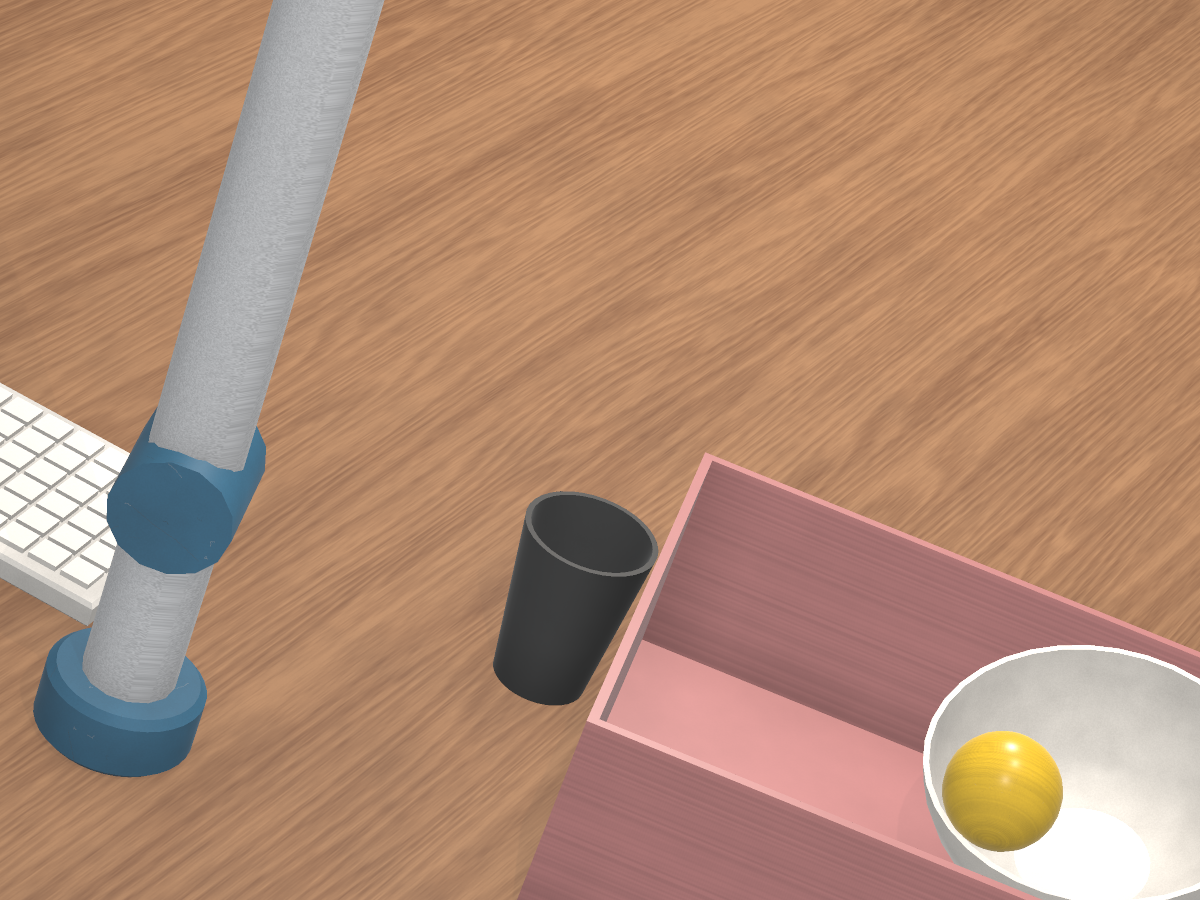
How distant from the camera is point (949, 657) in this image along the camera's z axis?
6.686 ft

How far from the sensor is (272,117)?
5.522 ft

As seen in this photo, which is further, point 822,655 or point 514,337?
point 514,337

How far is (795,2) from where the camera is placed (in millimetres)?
2786

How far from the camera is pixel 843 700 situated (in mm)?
2065

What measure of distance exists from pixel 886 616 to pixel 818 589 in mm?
37

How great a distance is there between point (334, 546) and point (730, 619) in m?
0.209

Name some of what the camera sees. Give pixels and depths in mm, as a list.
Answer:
- ball (1002,791): 1842 mm

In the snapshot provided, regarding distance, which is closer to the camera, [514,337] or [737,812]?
[737,812]

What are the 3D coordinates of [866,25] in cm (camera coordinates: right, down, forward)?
(18.7, -29.8, 279.1)

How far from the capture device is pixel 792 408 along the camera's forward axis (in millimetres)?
2325

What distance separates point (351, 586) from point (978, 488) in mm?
446

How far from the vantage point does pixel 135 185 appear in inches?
90.69

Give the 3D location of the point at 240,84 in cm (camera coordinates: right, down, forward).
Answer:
(-22.1, -22.5, 244.2)

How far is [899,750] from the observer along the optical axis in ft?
6.775

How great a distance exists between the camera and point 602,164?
2.501 meters

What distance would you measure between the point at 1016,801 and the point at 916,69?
1.011 m

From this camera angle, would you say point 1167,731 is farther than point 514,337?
No
